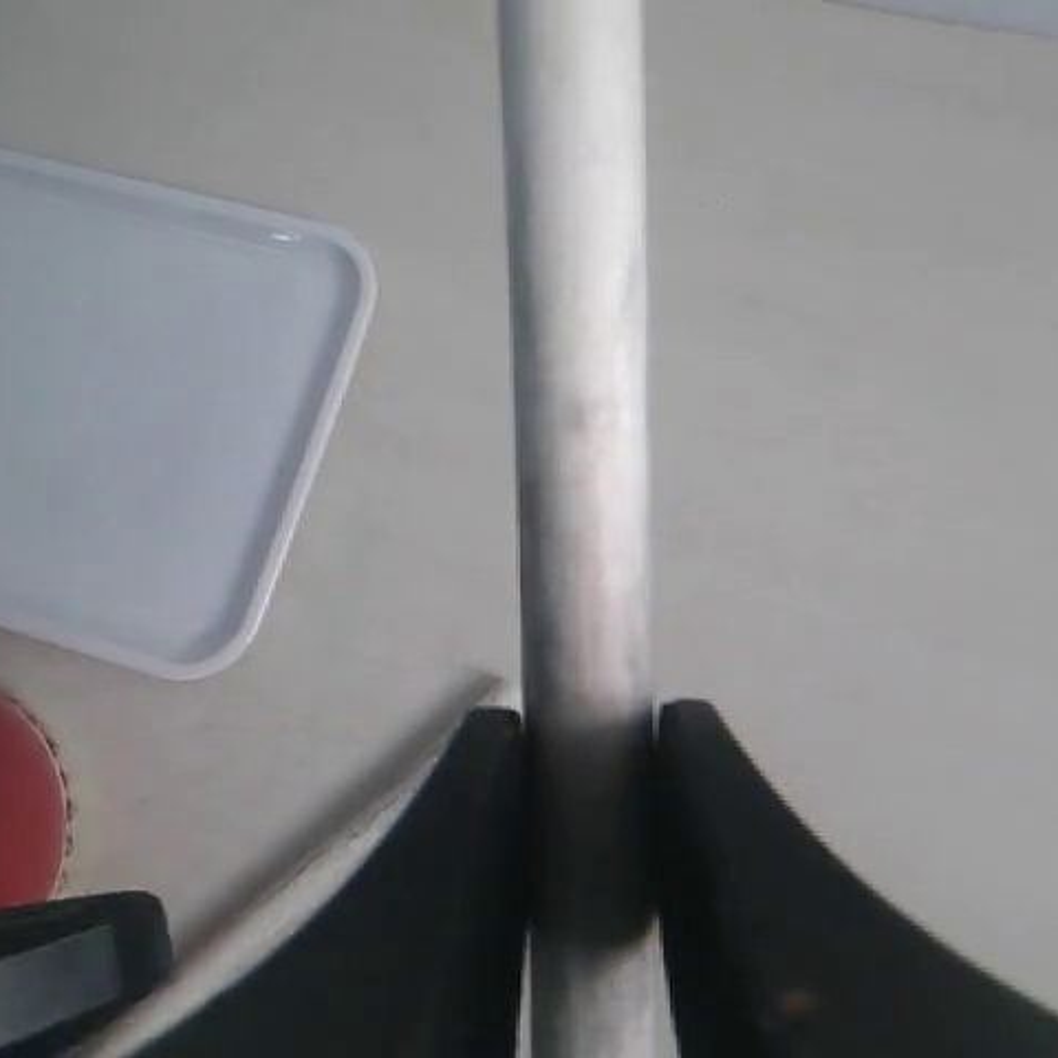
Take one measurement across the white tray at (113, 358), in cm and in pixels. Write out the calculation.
True size ≈ 20.0 cm
Edge pixels: (27, 633), (131, 182)
Size in the image = sqrt((131 - 27)^2 + (633 - 182)^2) = 463 px
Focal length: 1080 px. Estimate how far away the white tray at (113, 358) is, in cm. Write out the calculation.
Depth = focal length * true size / size in the image = 1080 * 20.0 / 463 = 46.7 cm
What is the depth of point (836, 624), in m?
0.402
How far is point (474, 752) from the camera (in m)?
0.103
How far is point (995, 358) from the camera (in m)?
0.418
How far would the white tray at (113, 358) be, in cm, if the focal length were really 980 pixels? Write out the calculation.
Depth = focal length * true size / size in the image = 980 * 20.0 / 463 = 42.3 cm
